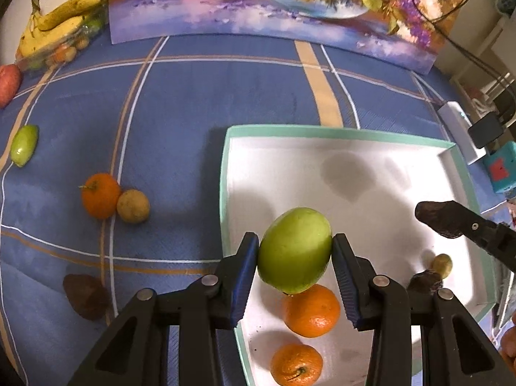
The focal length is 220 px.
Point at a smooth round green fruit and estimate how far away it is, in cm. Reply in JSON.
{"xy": [295, 245], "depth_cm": 10.3}
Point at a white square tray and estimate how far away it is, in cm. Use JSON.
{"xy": [368, 180], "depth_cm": 21.1}
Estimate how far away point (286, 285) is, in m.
0.103
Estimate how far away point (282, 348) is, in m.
0.120
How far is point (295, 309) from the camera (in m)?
0.121
